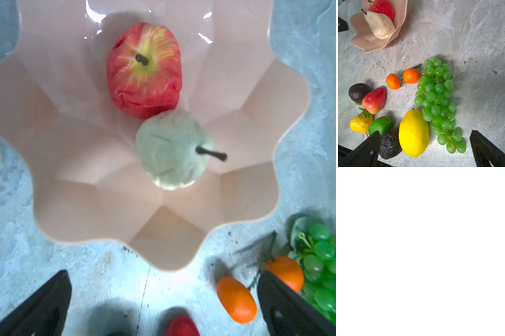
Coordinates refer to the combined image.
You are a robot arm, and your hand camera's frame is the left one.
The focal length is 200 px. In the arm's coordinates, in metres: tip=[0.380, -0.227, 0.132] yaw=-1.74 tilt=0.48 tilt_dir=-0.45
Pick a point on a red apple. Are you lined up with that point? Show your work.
Red apple: at (144, 71)
Spot straight below the gripper: (149, 228)
Offset right in the image ≈ -0.006 m
Offset up in the image ≈ 0.116 m
Image right, in the arm's axes = (cos(yaw), sin(yaw)) = (cos(-1.74), sin(-1.74)) = (-0.168, -0.986)
Image up, in the arm's axes = (-sin(yaw), cos(yaw)) = (0.986, -0.168)
Move = offset right × image right + offset up × image up = -0.006 × (-0.168, -0.986) + 0.116 × (0.986, -0.168) = (0.115, -0.014) m
New position = tip + move = (0.380, -0.227) + (0.115, -0.014) = (0.495, -0.241) m
Length of the move = √(0.115² + (-0.014)²) = 0.116 m
Lined up (within 0.02 m)? 0.116 ≥ 0.02, so no
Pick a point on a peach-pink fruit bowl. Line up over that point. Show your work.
Peach-pink fruit bowl: at (10, 108)
Spot straight below the gripper: (149, 228)
Offset right in the image ≈ -0.102 m
Offset up in the image ≈ 0.090 m
Image right, in the arm's axes = (cos(yaw), sin(yaw)) = (cos(-1.74), sin(-1.74)) = (-0.168, -0.986)
Image up, in the arm's axes = (-sin(yaw), cos(yaw)) = (0.986, -0.168)
Move = offset right × image right + offset up × image up = -0.102 × (-0.168, -0.986) + 0.090 × (0.986, -0.168) = (0.106, 0.085) m
New position = tip + move = (0.380, -0.227) + (0.106, 0.085) = (0.486, -0.142) m
Length of the move = √(0.106² + 0.085²) = 0.136 m
Already lined up (within 0.02 m)? 0.136 ≥ 0.02, so no
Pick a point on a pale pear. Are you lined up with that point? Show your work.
Pale pear: at (174, 151)
Spot straight below the gripper: (149, 228)
Offset right in the image ≈ 0.015 m
Offset up in the image ≈ 0.060 m
Image right, in the arm's axes = (cos(yaw), sin(yaw)) = (cos(-1.74), sin(-1.74)) = (-0.168, -0.986)
Image up, in the arm's axes = (-sin(yaw), cos(yaw)) = (0.986, -0.168)
Move = offset right × image right + offset up × image up = 0.015 × (-0.168, -0.986) + 0.060 × (0.986, -0.168) = (0.057, -0.025) m
New position = tip + move = (0.380, -0.227) + (0.057, -0.025) = (0.437, -0.252) m
Length of the move = √(0.057² + (-0.025)²) = 0.062 m
Lined up (within 0.02 m)? 0.062 ≥ 0.02, so no
